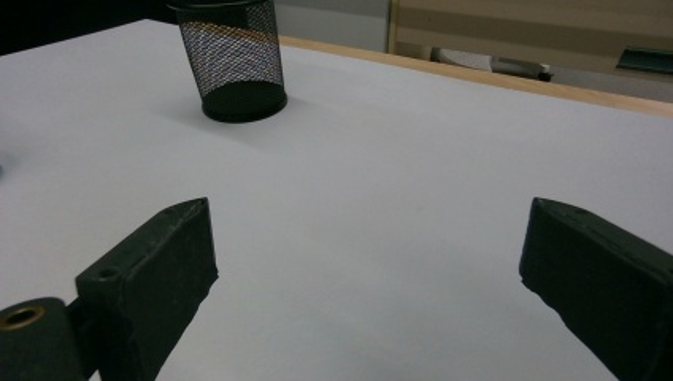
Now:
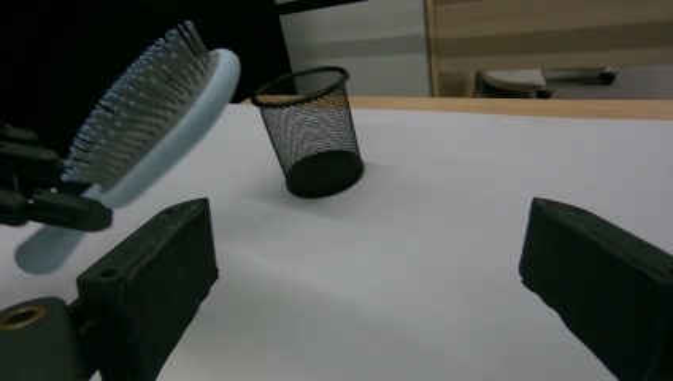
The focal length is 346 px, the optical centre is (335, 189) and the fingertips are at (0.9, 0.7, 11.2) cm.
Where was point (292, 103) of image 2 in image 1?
[213, 20]
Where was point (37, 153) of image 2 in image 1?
out of view
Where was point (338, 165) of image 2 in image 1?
[260, 95]
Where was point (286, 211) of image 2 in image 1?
[199, 133]
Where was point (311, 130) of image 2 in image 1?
[235, 57]
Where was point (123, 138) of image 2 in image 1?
out of view
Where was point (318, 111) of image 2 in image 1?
[243, 39]
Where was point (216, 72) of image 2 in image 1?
out of view
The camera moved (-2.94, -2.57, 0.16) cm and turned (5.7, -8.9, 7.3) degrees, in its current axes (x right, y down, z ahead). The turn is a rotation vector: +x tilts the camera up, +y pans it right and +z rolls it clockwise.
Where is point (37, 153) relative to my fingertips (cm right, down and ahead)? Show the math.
Same point in image 1: out of view, so can't triangulate
Depth ~ 22.4 cm
Right of the camera ~ -19.5 cm
Down from the camera ~ -2.4 cm
From the fingertips = (right, down, depth) - fingertips = (-19.5, -2.4, 22.4) - (0.9, 0.7, 11.2) = (-20.4, -3.1, 11.2) cm
If I closed now, would that point be between the fingertips? no
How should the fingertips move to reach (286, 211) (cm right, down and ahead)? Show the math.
Same point in image 1: (199, 133)
Lens distortion: small
Corrected for the turn = (199, 133) rotated by (-5.7, 8.9, -7.3) degrees = (255, 183)
Parallax in x = 255 - 286 = -31 px
Pixels from centre = 255 - 335 = -80 px
Depth = (focal length * move right - pixels from centre * move ahead) / parallax = (346 * (-2.94) - (-80) * 0.16) / (-31) = (-1017.24 - (-12.8)) / (-31) = -1004.44 / (-31) = 32.4 cm
Right of the camera = (x - centre x) * depth / focal length = (286 - 335) * 32.4 / 346 = -4.6 cm
Down from the camera = (y - centre y) * depth / focal length = (211 - 189) * 32.4 / 346 = 2.1 cm
From the fingertips = (right, down, depth) - fingertips = (-4.6, 2.1, 32.4) - (0.9, 0.7, 11.2) = (-5.5, 1.4, 21.2) cm
If I closed now, would that point be between the fingertips? no
